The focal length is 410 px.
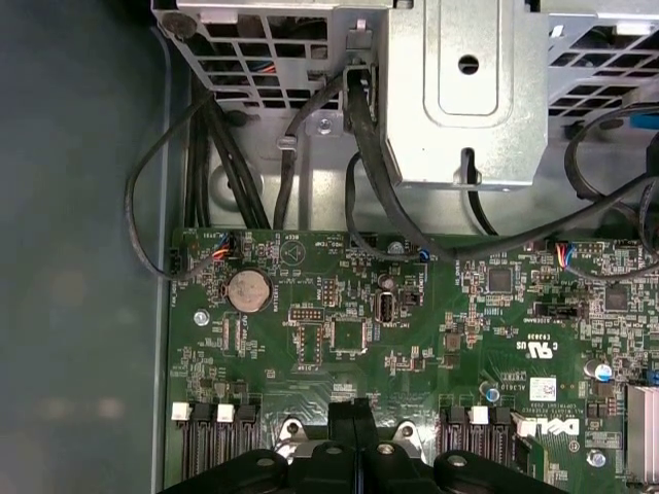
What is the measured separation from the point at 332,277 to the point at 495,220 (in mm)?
92

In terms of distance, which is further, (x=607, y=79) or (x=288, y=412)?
(x=288, y=412)

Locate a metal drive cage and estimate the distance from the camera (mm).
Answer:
(463, 92), 121 mm

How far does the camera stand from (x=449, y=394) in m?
0.20

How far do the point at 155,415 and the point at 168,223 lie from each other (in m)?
0.09

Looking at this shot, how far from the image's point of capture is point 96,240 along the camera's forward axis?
0.14m

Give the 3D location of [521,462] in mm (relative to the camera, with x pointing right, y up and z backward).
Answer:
(87, -95, -181)

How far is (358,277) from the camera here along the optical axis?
0.20 meters

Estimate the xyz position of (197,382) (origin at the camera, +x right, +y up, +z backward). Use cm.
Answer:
(-6.4, -6.4, -20.0)

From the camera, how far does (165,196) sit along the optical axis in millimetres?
196

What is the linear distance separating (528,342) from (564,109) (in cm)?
11.6

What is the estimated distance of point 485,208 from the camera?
21.4cm

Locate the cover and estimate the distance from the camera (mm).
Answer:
(402, 429), 197 mm

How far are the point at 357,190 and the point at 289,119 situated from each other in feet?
0.17

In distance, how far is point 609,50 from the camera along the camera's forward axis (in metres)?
0.14

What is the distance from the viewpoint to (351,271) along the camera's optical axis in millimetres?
201

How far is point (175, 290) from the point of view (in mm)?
202

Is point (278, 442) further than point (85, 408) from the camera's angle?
Yes

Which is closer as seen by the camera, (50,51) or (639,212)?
(50,51)
